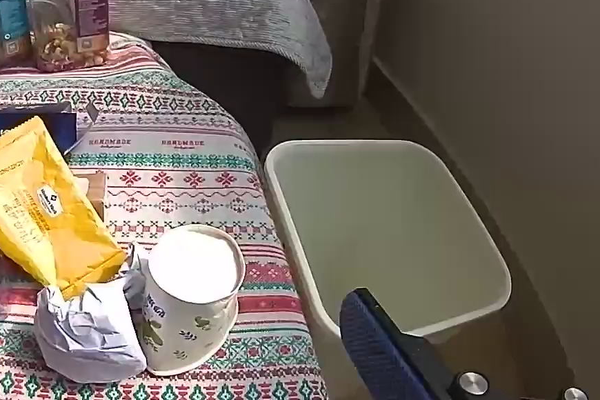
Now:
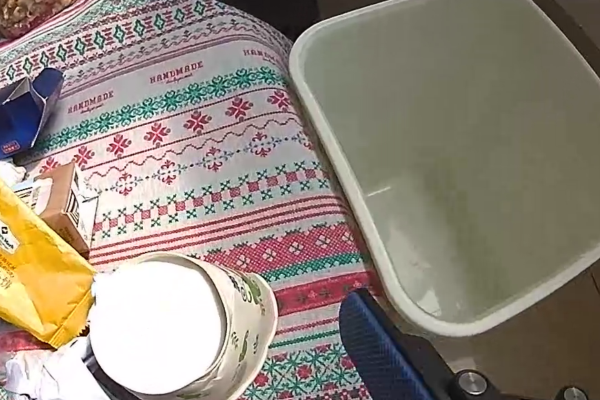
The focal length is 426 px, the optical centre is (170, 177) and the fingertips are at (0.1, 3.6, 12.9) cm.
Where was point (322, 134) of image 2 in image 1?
[282, 209]
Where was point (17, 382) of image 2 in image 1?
[53, 305]
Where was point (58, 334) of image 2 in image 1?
[67, 291]
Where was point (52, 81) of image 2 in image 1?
[94, 113]
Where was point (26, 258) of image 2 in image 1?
[64, 224]
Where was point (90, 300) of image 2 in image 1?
[105, 268]
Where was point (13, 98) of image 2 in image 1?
[67, 112]
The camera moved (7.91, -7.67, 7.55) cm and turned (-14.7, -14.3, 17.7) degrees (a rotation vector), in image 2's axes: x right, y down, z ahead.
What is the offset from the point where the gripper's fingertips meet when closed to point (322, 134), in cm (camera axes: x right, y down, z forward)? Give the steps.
Same point in image 1: (282, 209)
Lens distortion: small
With the camera's turn undone = (282, 209) rotated by (14.7, 14.3, -17.7) degrees = (397, 39)
Disparity in y = 39 - 134 = -95 px
Pixels from centre = 39 - 177 = -138 px
Depth = (focal length × move down - pixels from centre × move ahead) / disparity = (426 × (-7.67) - (-138) × 7.55) / (-95) = (-3267.42 - (-1041.9)) / (-95) = -2225.52 / (-95) = 23.4 cm
Right of the camera ≈ 8.8 cm
Down from the camera ≈ -2.5 cm
Offset = (right, down, depth) - fingertips = (8.8, -2.5, 23.4) - (0.1, 3.6, 12.9) = (8.7, -6.1, 10.5) cm
If I closed now, would that point be between the fingertips? no
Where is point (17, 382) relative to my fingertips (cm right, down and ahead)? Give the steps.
Same point in image 1: (53, 305)
Lens distortion: too large to triangulate
Depth ≈ 16.4 cm
Right of the camera ≈ -6.7 cm
Down from the camera ≈ 9.0 cm
Offset = (right, down, depth) - fingertips = (-6.7, 9.0, 16.4) - (0.1, 3.6, 12.9) = (-6.8, 5.4, 3.5) cm
If I closed now, would that point be between the fingertips? no
